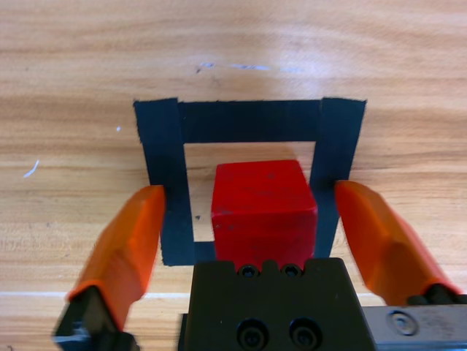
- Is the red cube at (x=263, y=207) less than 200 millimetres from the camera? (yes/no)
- Yes
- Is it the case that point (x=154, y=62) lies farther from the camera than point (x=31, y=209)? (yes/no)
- No
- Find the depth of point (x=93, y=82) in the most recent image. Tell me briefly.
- Estimated at 122 millimetres.
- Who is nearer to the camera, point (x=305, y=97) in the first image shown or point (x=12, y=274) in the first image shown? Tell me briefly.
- Point (x=305, y=97) in the first image shown is closer to the camera.
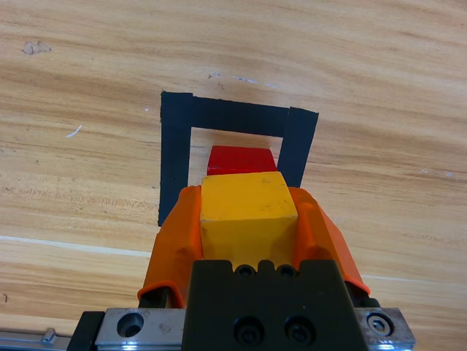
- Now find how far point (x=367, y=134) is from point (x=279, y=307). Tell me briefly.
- approx 161 millimetres
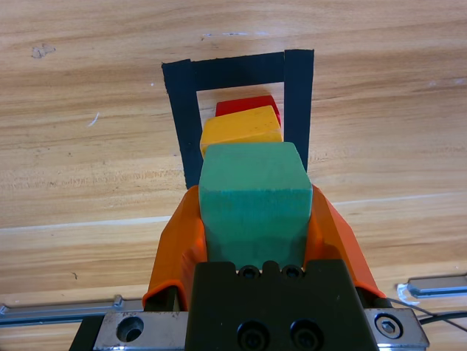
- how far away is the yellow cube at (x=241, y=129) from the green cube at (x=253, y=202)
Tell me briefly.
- 56 millimetres
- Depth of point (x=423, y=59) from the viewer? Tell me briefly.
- The camera is 197 millimetres from point (x=423, y=59).
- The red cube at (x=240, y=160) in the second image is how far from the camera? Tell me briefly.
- It's 175 millimetres away.
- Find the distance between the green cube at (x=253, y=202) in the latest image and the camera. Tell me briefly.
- That's 104 millimetres.
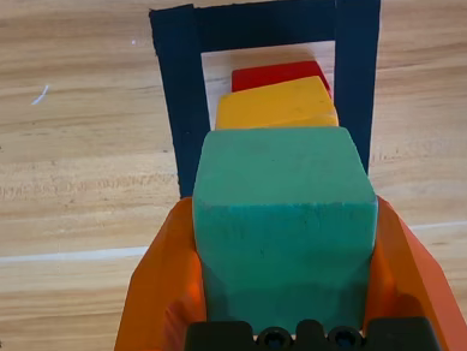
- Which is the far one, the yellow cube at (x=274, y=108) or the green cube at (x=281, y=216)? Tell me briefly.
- The yellow cube is further.
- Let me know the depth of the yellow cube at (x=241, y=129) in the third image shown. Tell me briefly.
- 149 millimetres.
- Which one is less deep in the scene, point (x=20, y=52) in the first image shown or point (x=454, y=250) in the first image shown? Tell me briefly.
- Point (x=20, y=52) in the first image shown, by the look of it.
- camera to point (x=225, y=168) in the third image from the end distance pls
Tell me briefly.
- Depth: 163 millimetres.
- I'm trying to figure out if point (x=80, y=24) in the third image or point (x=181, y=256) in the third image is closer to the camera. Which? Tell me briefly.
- Point (x=181, y=256) in the third image is nearer the lens.
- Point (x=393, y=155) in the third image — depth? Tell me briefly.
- That's 236 millimetres.
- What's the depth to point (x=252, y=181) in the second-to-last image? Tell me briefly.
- 107 millimetres from the camera.
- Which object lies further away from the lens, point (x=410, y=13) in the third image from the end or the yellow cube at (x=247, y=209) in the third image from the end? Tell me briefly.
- Point (x=410, y=13) in the third image from the end sits farther back.
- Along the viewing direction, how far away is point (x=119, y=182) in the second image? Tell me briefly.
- About 209 millimetres from the camera.
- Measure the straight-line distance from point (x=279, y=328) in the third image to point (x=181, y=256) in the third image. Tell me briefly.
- Approximately 41 millimetres.
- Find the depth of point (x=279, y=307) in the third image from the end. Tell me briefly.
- 68 millimetres, roughly.
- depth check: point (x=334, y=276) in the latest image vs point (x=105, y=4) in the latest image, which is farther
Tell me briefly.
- point (x=105, y=4) in the latest image
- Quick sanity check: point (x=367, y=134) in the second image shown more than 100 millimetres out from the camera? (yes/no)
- Yes
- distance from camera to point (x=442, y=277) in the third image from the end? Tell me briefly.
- About 247 millimetres from the camera.
